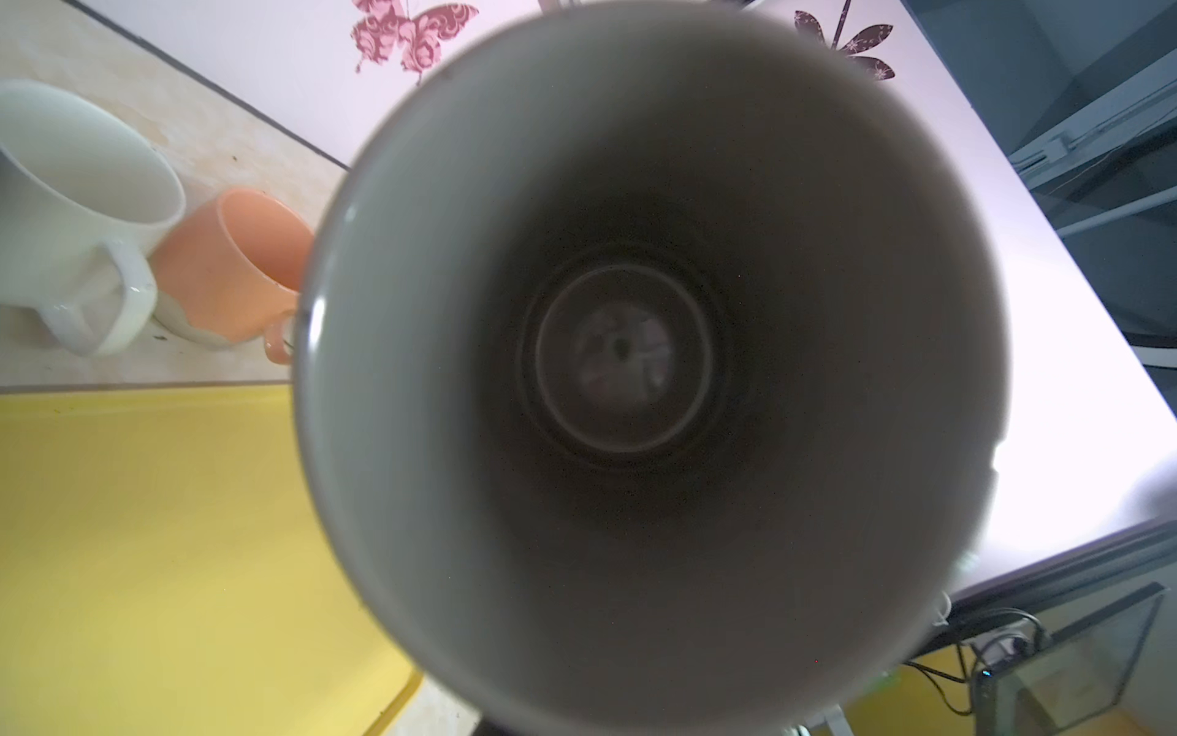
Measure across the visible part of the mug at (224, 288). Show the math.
Actual size ≈ 11.4 cm
Edges: (214, 345), (243, 188)
Size in pixels = √((243 − 214)² + (345 − 188)²) = 160 px
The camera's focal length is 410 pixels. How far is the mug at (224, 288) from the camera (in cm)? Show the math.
Depth = focal length × actual size / size in pixels = 410 × 11.4 / 160 = 29.2 cm
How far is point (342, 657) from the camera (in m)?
0.31
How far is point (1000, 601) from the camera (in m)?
0.61
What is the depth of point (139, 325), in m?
0.24
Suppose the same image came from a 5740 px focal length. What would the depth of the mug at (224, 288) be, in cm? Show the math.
Depth = focal length × actual size / size in pixels = 5740 × 11.4 / 160 = 409.0 cm
